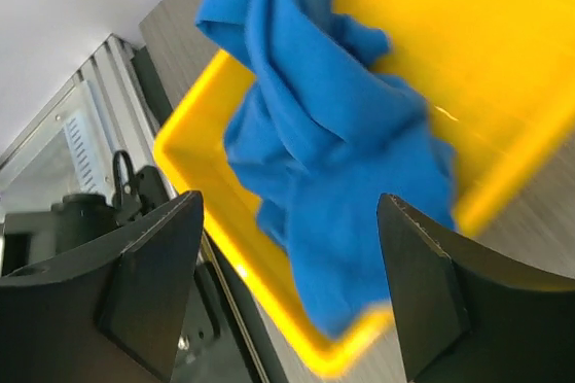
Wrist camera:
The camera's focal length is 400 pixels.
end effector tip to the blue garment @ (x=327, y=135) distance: 12 centimetres.
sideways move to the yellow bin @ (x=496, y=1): 16 centimetres right.
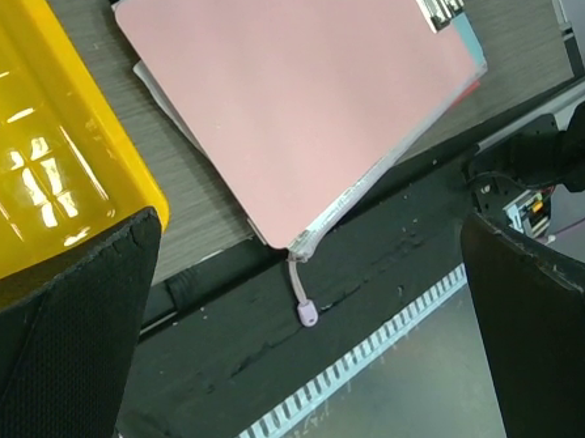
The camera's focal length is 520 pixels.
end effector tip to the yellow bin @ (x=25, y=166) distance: 26 centimetres.
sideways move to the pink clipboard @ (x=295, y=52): 2 centimetres left.
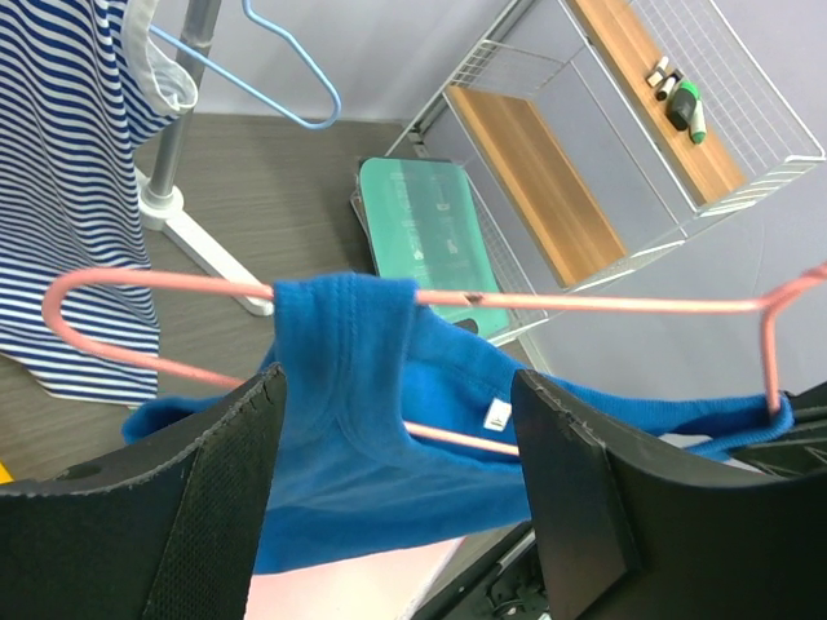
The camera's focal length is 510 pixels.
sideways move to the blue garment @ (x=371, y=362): 1 centimetre left.
